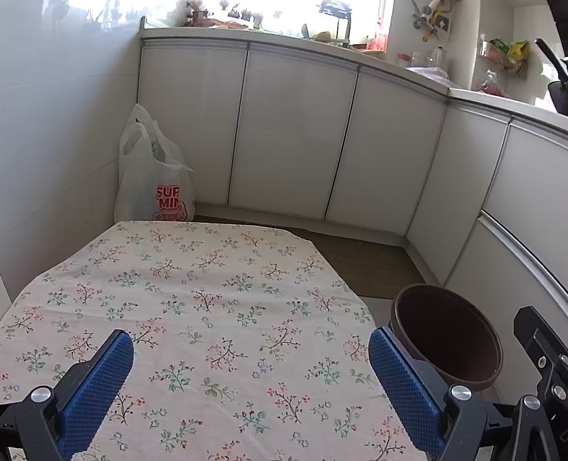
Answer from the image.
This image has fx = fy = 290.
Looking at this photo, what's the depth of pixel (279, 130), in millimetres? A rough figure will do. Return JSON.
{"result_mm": 1054}

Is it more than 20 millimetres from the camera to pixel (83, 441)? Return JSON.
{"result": true}

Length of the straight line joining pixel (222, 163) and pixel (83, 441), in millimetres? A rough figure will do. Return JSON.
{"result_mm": 1110}

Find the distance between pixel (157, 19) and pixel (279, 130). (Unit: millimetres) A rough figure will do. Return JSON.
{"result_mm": 720}

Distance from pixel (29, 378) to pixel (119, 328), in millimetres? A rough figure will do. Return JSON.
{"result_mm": 159}

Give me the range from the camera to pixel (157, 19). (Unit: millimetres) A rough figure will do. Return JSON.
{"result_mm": 899}

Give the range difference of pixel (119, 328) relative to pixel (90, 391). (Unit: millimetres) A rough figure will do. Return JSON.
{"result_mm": 291}

